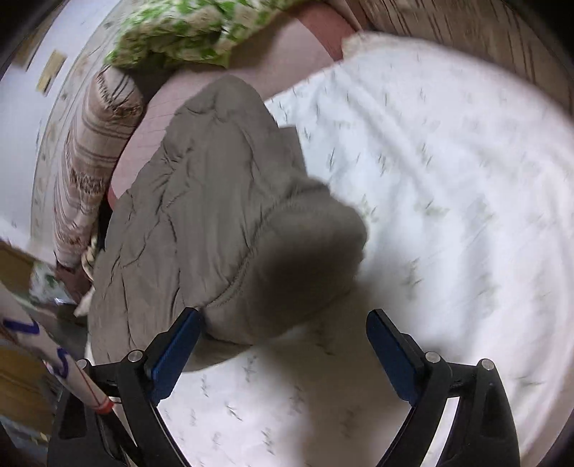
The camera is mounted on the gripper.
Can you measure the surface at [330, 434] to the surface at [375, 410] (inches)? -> Straight line: 1.5 in.
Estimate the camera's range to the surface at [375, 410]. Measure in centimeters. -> The surface at [375, 410] sits about 10.7 cm away.
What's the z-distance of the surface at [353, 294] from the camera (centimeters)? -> 14.9 cm from the camera.
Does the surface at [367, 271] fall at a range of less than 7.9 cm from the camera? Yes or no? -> No.
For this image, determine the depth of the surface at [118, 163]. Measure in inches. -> Close to 17.4 in.
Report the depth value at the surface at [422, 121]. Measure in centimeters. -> Approximately 16.2 cm.
